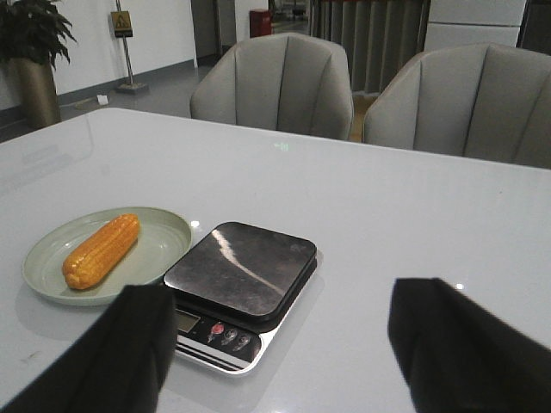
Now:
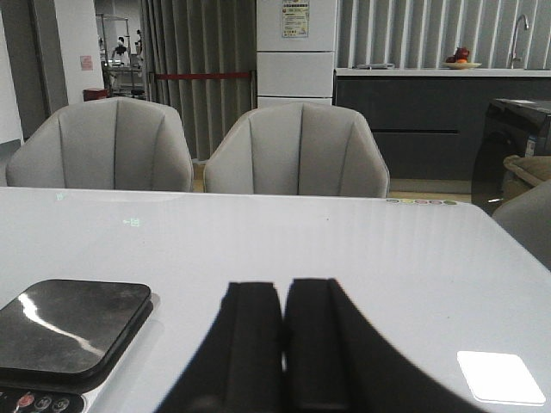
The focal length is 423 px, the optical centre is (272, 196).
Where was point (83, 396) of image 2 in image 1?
[261, 336]
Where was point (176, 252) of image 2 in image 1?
[336, 207]
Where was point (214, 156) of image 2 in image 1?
[377, 101]
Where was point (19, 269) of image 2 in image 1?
[205, 202]
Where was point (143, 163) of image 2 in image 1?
[305, 102]
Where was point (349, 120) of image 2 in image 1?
[543, 71]
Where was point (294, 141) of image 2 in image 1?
[469, 90]
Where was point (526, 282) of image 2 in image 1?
out of view
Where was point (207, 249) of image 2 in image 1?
[364, 209]
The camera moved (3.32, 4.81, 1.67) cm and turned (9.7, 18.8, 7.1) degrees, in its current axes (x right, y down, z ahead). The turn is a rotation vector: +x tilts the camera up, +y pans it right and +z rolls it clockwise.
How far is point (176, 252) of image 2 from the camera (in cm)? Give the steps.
In image 1: (336, 207)
Lens distortion: small
With the camera's turn undone = (336, 207) rotated by (-9.7, -18.8, -7.1) degrees = (201, 281)
Disparity in y = 281 - 252 = 29 px
Pixels from centre = 281 - 196 = 85 px
Depth = (focal length × move down - pixels from centre × move ahead) / disparity = (423 × 4.81 - 85 × 1.67) / 29 = (2034.63 - 141.95) / 29 = 1892.68 / 29 = 65.3 cm
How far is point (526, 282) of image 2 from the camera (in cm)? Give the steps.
In image 1: out of view, so can't triangulate
Depth by eye ≈ 56.8 cm
